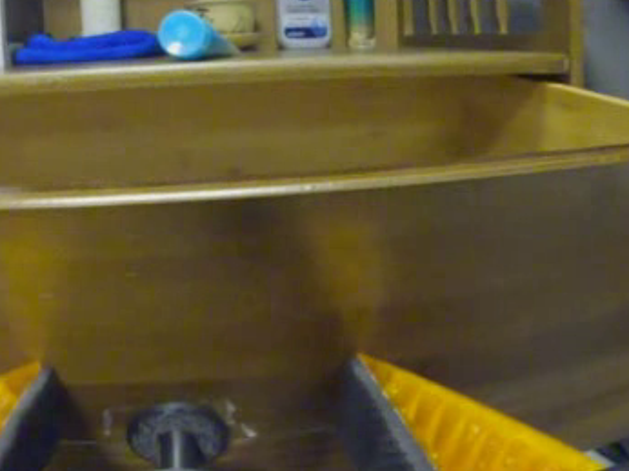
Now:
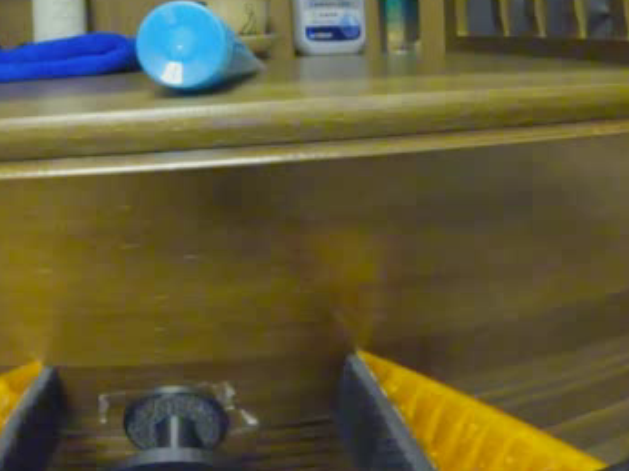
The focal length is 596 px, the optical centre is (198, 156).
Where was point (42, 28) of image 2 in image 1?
[88, 25]
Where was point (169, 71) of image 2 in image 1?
[175, 48]
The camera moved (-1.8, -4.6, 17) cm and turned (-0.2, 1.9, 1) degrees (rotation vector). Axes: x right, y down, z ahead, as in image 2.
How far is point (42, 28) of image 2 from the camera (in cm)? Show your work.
In image 1: (88, 25)
Lens distortion: too large to triangulate
Depth by eye ≈ 46.4 cm
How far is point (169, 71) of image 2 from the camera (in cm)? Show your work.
In image 1: (175, 48)
Lens distortion: too large to triangulate
Depth by eye ≈ 19.3 cm
